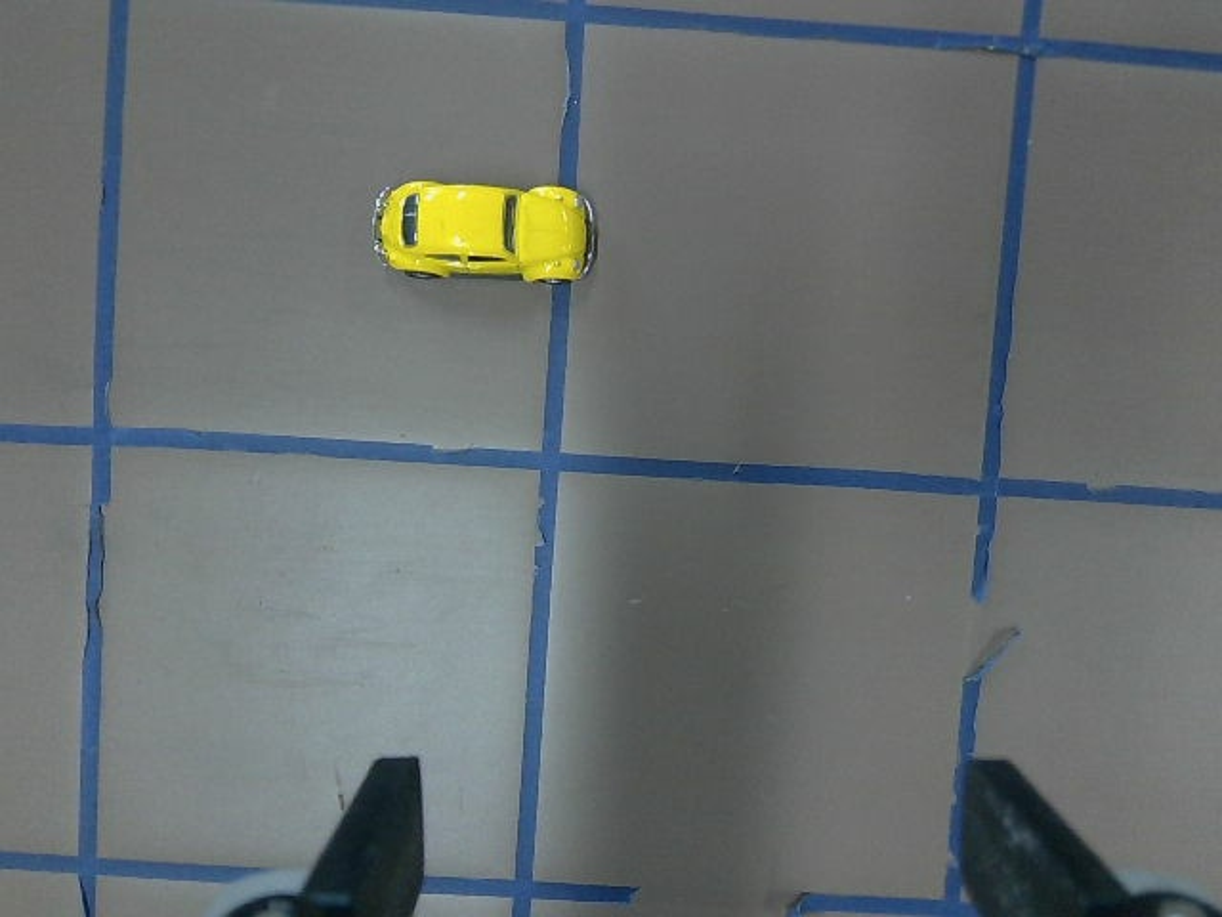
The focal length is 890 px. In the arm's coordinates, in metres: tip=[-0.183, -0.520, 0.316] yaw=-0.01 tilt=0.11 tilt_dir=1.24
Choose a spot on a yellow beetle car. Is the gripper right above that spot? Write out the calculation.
Yellow beetle car: at (434, 230)
Going straight down, the gripper lands at: (624, 561)
Error right in the image ≈ -0.093 m
Error up in the image ≈ 0.172 m
Image right, in the arm's axes = (cos(yaw), sin(yaw)) = (cos(-0.01), sin(-0.01)) = (1.000, -0.010)
Image up, in the arm's axes = (-sin(yaw), cos(yaw)) = (0.010, 1.000)
Move = error right · image right + error up · image up = -0.093 · (1.000, -0.010) + 0.172 · (0.010, 1.000) = (-0.091, 0.173) m
Goal = tip + move = (-0.183, -0.520) + (-0.091, 0.173) = (-0.274, -0.347) m
Distance to move = √((-0.091)² + 0.173²) = 0.195 m
Lined up (within 0.02 m)? 0.195 ≥ 0.02, so no
